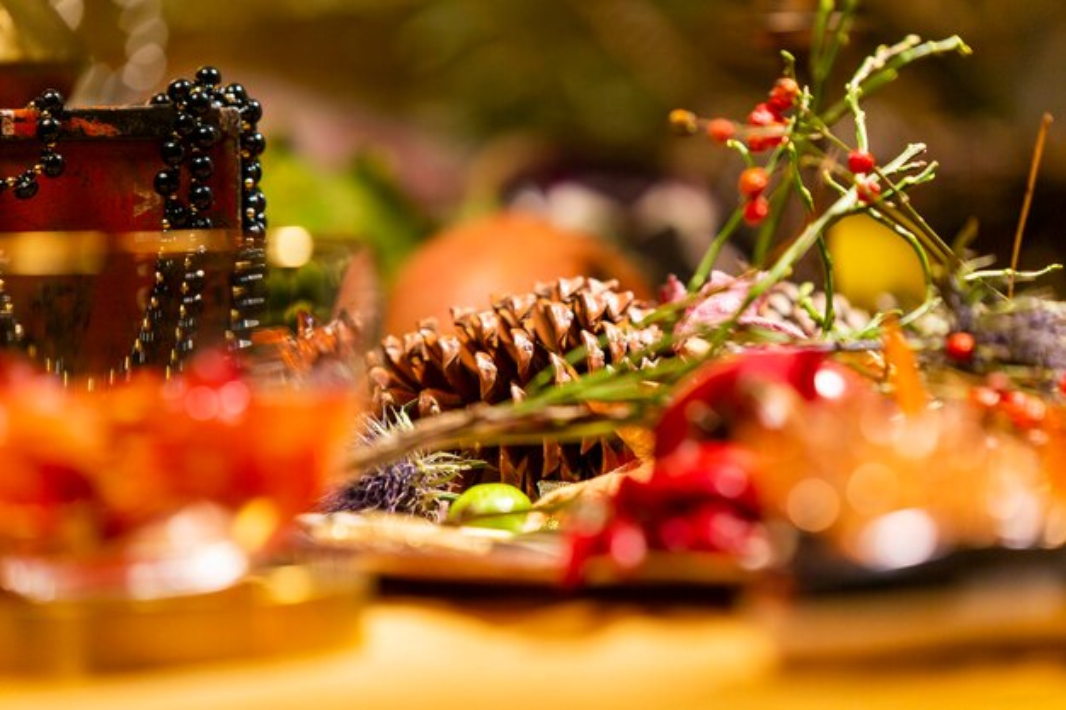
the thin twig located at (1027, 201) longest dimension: 0.055 m.
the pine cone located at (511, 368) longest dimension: 0.095 m.
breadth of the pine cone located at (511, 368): 0.065 m.
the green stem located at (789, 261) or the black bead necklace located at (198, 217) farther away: The black bead necklace.
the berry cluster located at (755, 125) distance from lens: 0.755 m.
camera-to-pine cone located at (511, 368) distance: 0.840 m.
